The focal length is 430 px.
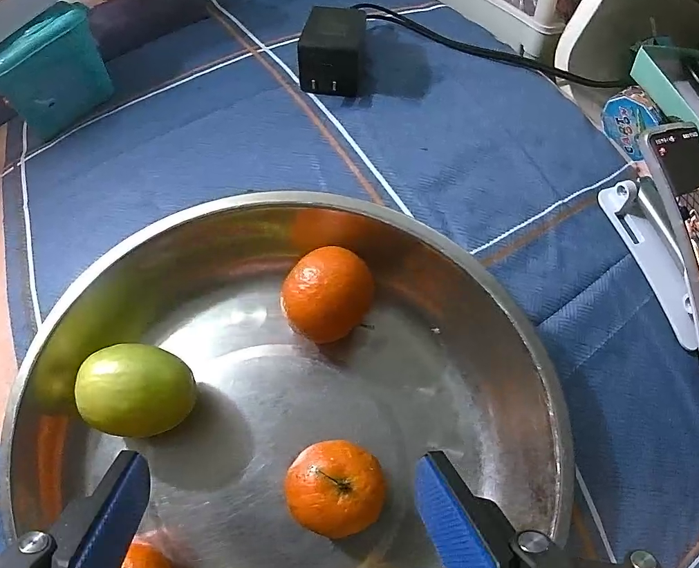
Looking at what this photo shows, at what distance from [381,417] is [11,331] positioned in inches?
8.05

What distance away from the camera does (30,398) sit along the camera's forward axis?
140 millimetres

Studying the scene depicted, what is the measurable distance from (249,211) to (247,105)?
118 mm

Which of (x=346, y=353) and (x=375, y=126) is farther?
(x=375, y=126)

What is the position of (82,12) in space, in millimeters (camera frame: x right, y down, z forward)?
(-170, -201, 207)

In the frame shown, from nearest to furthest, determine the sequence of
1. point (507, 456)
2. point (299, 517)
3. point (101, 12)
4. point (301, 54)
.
point (299, 517) → point (507, 456) → point (301, 54) → point (101, 12)

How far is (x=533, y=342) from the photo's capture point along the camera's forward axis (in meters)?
0.16

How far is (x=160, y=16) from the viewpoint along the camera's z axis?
296 mm

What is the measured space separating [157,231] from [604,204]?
259mm

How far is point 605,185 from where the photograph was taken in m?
0.24

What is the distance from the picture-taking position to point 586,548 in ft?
0.48

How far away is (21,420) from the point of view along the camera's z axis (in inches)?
5.29

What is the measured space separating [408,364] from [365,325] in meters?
0.03

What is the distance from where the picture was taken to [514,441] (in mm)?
156

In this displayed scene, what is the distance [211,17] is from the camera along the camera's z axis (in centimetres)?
32.1

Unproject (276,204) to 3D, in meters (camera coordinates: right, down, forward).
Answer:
(-0.031, -0.035, 0.181)

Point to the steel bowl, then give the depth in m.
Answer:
(551, 396), 0.146 m

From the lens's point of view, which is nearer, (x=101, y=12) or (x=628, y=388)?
(x=628, y=388)
